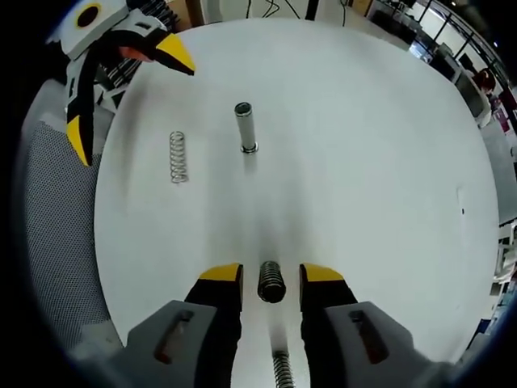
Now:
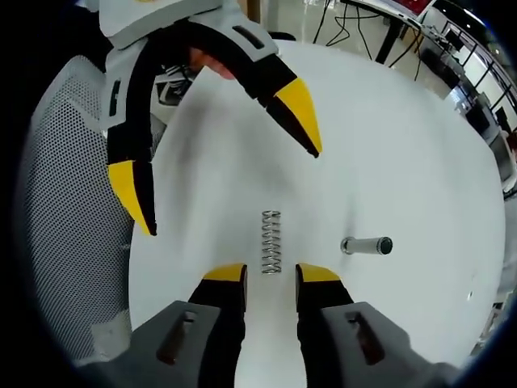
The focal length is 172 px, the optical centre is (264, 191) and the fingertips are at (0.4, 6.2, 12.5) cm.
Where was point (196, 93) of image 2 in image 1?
[135, 83]
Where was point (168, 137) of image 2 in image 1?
[115, 123]
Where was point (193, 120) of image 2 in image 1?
[135, 105]
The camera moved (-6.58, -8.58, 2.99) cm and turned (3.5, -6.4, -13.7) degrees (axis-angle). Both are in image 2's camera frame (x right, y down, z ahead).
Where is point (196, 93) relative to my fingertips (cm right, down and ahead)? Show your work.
Match in image 1: (135, 83)
Lens distortion: too large to triangulate
Estimated depth ≈ 19.7 cm
Right of the camera ≈ -9.4 cm
Down from the camera ≈ -13.7 cm
From the fingertips = (right, down, depth) − fingertips = (-9.4, -13.7, 19.7) − (0.4, 6.2, 12.5) = (-9.8, -19.9, 7.2) cm
Between the fingers? no
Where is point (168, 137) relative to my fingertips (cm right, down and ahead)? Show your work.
Match in image 1: (115, 123)
Lens distortion: too large to triangulate
Estimated depth ≈ 17.6 cm
Right of the camera ≈ -11.6 cm
Down from the camera ≈ -6.6 cm
From the fingertips = (right, down, depth) − fingertips = (-11.6, -6.6, 17.6) − (0.4, 6.2, 12.5) = (-12.0, -12.8, 5.1) cm
Between the fingers? no
